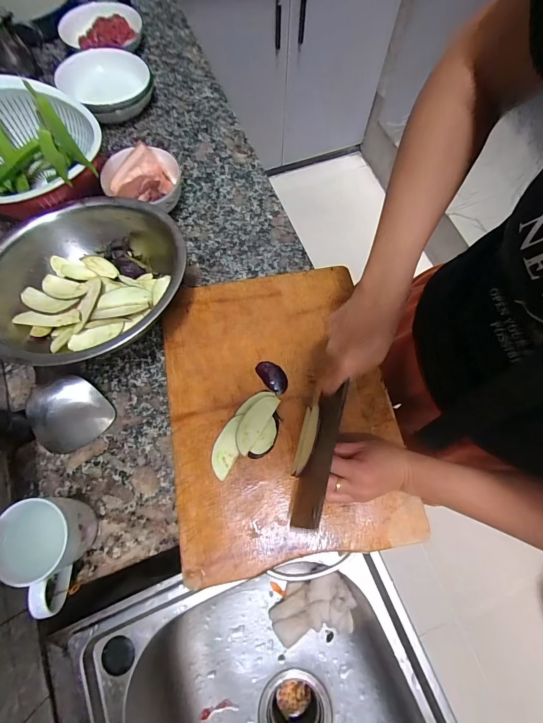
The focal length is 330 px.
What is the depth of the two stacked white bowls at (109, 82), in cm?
65.6
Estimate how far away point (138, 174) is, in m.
0.521
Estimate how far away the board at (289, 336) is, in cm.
44.5
